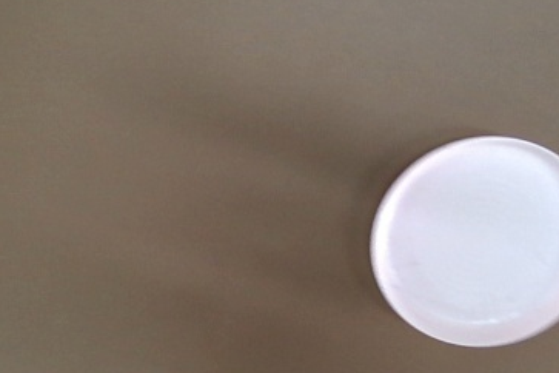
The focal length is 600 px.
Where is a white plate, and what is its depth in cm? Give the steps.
Pixel: (488, 230)
Edges: (487, 137), (487, 346)
Size in the image = 346 - 137 = 209 px
Real size ~ 18.3 cm
Depth = focal length * real size / size in the image = 600 * 18.3 / 209 = 52.5 cm
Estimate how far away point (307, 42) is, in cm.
47.0
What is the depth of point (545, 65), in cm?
46.1
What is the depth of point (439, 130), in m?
0.484
